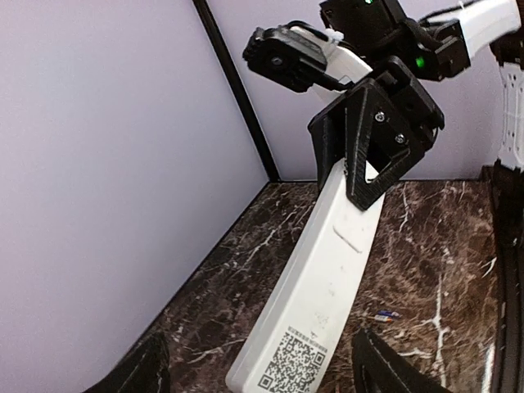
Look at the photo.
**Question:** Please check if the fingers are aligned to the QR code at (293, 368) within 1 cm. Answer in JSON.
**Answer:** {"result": false}

